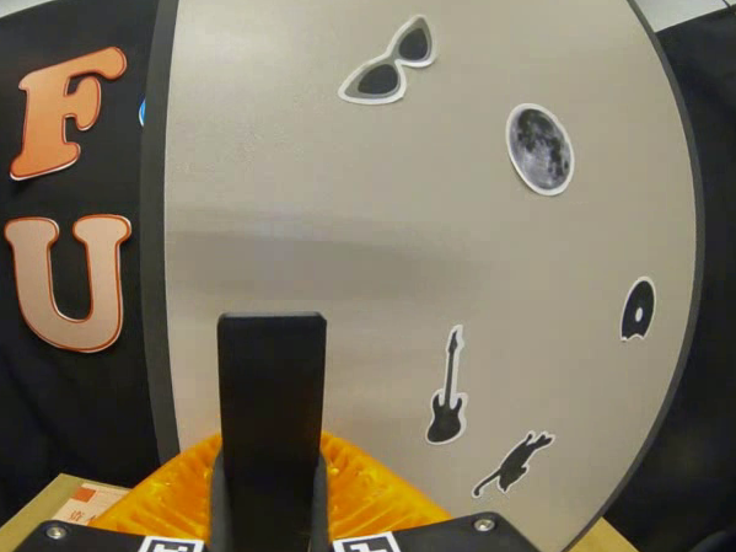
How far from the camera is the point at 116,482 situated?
0.612 meters

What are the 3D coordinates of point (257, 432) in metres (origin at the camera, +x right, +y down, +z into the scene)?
(-0.032, 0.056, 0.113)

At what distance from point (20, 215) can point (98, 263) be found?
8.99 inches

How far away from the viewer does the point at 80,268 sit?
58.6 centimetres

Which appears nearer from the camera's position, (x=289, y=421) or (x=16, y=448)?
(x=289, y=421)

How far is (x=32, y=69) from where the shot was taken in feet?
1.711

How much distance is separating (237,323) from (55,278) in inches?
27.88

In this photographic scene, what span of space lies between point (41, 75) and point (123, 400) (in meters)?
0.795

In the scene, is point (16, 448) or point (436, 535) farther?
point (16, 448)

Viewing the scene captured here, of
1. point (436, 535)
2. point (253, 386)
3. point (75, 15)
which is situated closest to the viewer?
point (436, 535)

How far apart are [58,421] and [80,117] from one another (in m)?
0.716

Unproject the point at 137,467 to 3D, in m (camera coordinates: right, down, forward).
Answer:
(-0.429, 0.452, 0.619)

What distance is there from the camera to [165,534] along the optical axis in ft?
0.232

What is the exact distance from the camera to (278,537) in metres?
0.115

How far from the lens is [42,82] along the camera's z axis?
1.725 ft

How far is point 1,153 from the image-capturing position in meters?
0.533

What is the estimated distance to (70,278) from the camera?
0.585 m

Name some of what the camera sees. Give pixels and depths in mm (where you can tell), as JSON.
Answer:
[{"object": "dark upright handle", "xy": [272, 422], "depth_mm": 114}, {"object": "shoe cabinet door", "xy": [401, 237]}]
